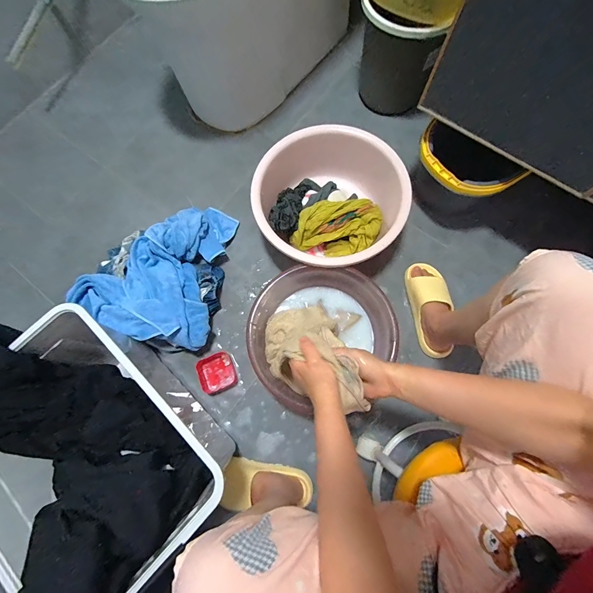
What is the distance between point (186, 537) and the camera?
1.463ft

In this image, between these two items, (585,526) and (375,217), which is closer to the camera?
(585,526)

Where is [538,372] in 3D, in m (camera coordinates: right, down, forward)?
(0.292, 0.091, 0.359)

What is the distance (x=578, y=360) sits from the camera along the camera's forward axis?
0.334m

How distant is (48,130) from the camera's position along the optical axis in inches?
38.05

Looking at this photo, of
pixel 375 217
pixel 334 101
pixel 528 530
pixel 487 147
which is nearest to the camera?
pixel 528 530

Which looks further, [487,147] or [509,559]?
[487,147]

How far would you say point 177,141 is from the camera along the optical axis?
956 millimetres

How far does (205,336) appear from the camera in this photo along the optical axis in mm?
727

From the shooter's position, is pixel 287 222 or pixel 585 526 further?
pixel 287 222

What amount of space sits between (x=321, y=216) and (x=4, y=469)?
81.0 centimetres

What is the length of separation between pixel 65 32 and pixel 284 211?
937 mm

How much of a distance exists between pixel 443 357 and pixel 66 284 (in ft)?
3.348

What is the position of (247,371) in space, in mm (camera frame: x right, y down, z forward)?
(-128, 196, 778)

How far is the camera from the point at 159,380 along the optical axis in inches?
28.69

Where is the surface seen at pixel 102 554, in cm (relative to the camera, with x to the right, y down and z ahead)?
(-27.9, 37.0, 42.9)

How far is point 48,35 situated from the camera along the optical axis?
0.904 metres

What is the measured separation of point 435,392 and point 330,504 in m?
0.194

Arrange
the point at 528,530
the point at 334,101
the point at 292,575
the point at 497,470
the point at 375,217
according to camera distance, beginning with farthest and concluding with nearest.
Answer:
the point at 334,101 > the point at 375,217 > the point at 497,470 > the point at 528,530 > the point at 292,575

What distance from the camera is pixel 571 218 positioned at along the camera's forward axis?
68.8 cm

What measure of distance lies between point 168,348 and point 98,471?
0.340m

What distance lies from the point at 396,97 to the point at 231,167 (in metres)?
0.519

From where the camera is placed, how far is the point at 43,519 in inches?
16.43
